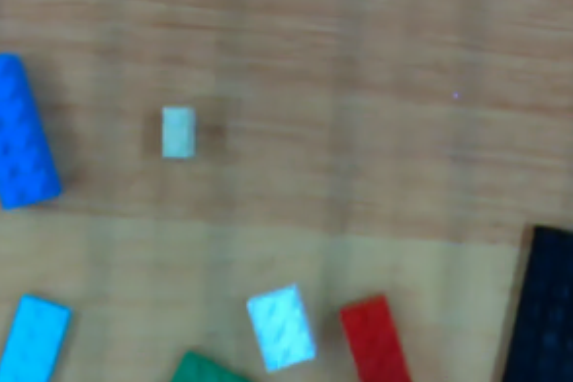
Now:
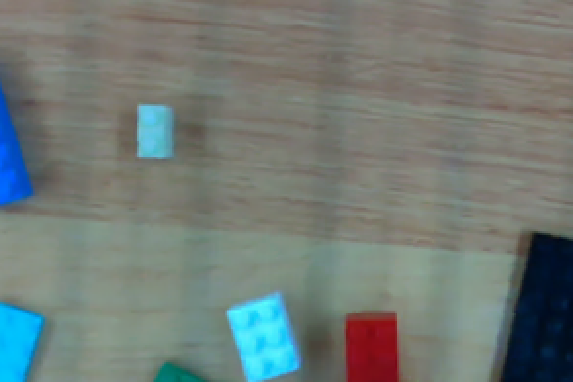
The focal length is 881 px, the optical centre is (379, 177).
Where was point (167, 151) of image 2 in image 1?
[189, 151]
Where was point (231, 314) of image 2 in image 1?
[251, 305]
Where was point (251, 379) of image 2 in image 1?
[269, 366]
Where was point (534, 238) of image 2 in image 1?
[537, 230]
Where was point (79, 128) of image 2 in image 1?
[104, 129]
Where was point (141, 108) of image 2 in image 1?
[166, 110]
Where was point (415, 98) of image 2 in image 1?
[423, 99]
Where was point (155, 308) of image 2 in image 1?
[178, 300]
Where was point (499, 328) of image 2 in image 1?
[504, 315]
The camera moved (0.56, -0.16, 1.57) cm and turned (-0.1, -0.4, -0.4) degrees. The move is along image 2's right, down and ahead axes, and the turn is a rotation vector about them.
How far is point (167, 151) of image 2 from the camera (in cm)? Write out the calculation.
Match in image 1: (189, 151)
Lens distortion: small
Corrected for the turn = (189, 151) rotated by (0.1, 0.4, 0.4) degrees = (196, 148)
Parallax in x = 196 − 167 = 29 px
Pixels from centre = 196 − 379 = -183 px
Depth = (focal length × move right − pixels from centre × move ahead) ÷ parallax = (881 × 0.56 − (-183) × 1.57) ÷ 29 = (493.36 − (-287.31)) ÷ 29 = 780.67 ÷ 29 = 26.9 cm
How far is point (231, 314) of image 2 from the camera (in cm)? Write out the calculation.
Match in image 1: (251, 305)
Lens distortion: small
Corrected for the turn = (251, 305) rotated by (0.1, 0.4, 0.4) degrees = (256, 302)
Parallax in x = 256 − 231 = 25 px
Pixels from centre = 256 − 379 = -123 px
Depth = (focal length × move right − pixels from centre × move ahead) ÷ parallax = (881 × 0.56 − (-123) × 1.57) ÷ 25 = (493.36 − (-193.11)) ÷ 25 = 686.47 ÷ 25 = 27.5 cm
